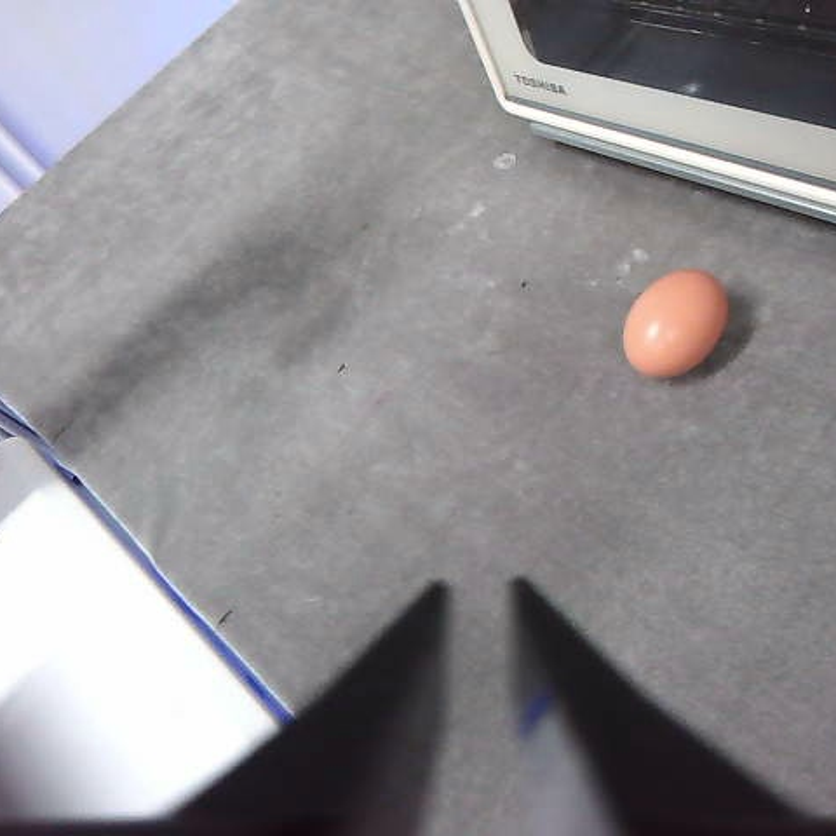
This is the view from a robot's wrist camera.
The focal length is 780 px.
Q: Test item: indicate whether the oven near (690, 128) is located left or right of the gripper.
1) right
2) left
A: 1
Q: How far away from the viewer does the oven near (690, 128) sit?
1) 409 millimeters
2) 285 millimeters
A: 1
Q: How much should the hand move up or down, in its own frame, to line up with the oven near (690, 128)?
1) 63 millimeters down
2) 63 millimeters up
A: 2
